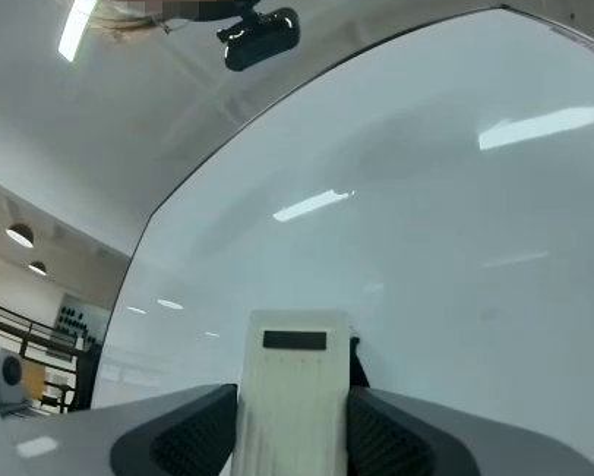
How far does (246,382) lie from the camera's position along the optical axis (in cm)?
8.6

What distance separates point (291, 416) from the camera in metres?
0.076

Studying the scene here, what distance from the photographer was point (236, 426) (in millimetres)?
73

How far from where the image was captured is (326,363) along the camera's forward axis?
0.286 ft

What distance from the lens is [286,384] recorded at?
8.5cm

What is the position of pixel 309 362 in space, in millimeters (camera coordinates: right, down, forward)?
(6, 56, 89)

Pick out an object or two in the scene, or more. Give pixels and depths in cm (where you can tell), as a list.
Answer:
- eraser (293, 415): 7.6 cm
- whiteboard (524, 261)

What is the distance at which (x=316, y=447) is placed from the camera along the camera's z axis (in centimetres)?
6.6

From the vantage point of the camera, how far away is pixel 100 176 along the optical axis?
2.220 metres

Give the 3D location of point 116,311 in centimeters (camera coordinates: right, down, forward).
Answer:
(-63.0, 23.0, 60.1)

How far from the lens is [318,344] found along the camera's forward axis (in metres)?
0.092
